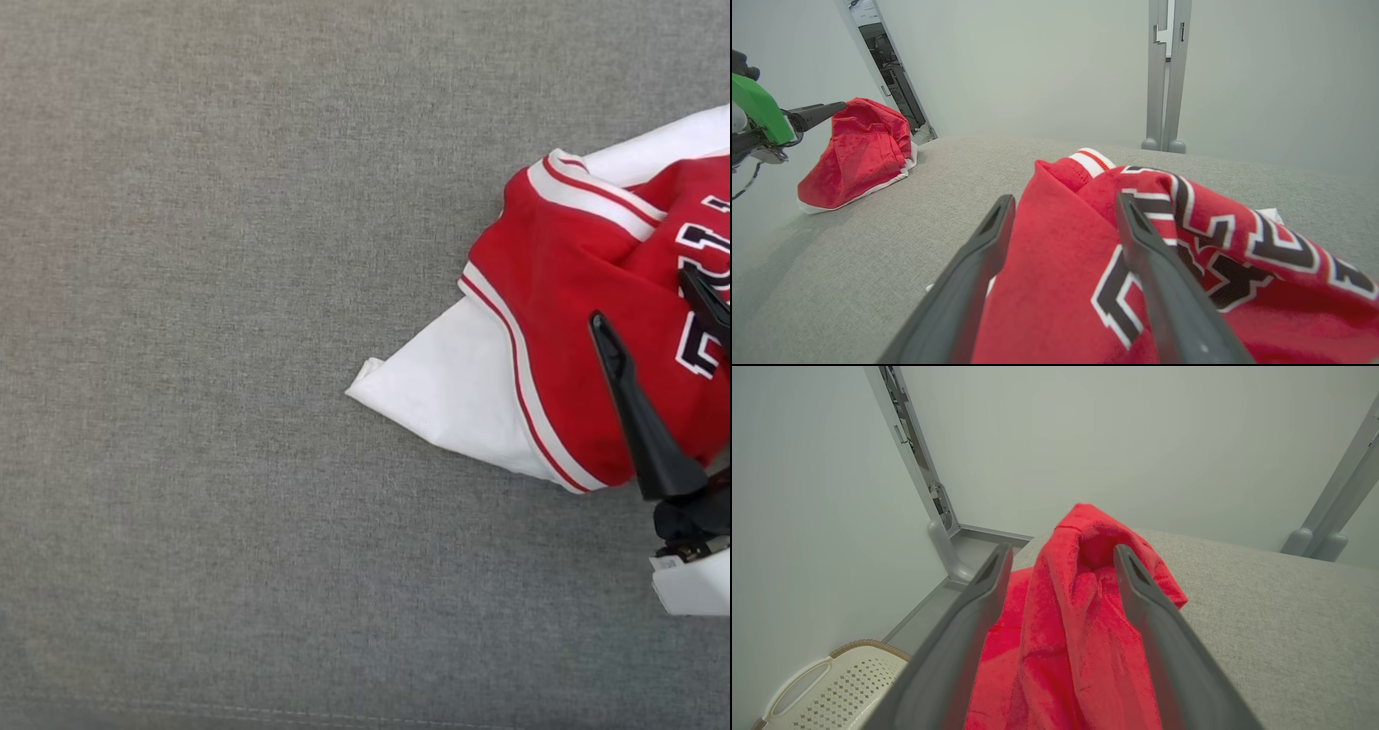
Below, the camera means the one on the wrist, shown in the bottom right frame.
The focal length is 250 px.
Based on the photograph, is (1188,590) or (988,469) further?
(988,469)

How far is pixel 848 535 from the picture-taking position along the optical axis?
421mm

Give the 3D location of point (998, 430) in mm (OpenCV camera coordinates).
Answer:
(-140, -273, 608)

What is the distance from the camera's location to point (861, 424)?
0.402 meters

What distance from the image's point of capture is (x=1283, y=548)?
0.518 m

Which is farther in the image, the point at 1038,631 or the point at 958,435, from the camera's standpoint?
the point at 958,435

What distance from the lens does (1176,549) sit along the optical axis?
302 mm

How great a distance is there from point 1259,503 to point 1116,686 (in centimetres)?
55.3

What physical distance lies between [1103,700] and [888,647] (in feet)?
1.635

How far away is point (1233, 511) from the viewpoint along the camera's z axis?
0.516 metres

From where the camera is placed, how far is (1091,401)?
0.496m

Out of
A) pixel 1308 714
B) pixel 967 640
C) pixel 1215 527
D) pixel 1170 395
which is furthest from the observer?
pixel 1215 527

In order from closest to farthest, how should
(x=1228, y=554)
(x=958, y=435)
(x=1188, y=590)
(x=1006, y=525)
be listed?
(x=1188, y=590), (x=1228, y=554), (x=958, y=435), (x=1006, y=525)

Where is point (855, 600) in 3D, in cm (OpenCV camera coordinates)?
(-37.5, 11.4, 45.5)

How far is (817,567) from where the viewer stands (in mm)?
388

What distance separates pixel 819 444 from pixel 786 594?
236 millimetres

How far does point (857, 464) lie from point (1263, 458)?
72.4 centimetres

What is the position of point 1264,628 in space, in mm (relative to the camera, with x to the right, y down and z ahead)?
(179, 75, 203)

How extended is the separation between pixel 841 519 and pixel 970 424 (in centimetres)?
37.1

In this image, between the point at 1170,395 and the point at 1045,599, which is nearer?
the point at 1045,599

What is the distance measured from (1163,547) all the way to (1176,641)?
0.267 metres

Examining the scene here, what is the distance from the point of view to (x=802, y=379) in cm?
32.1

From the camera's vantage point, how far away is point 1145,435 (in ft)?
1.622
